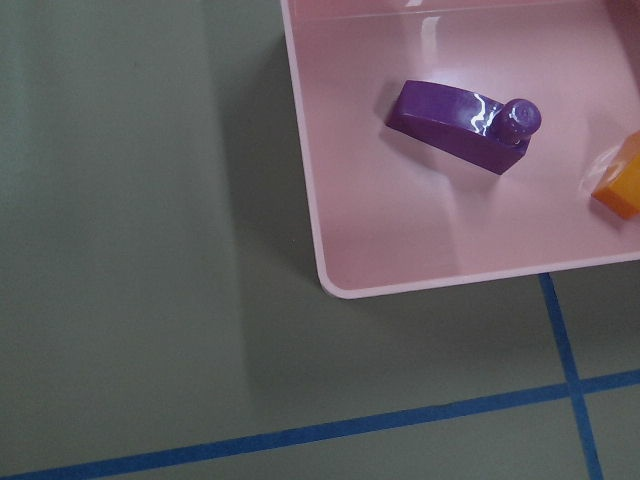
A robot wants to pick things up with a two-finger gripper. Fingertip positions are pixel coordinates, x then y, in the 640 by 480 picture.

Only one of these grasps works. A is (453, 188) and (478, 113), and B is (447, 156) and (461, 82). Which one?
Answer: B

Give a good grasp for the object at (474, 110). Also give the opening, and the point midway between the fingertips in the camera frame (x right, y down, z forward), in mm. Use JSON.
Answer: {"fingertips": [[442, 163], [488, 76]], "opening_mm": 78, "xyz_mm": [105, -89, 335]}

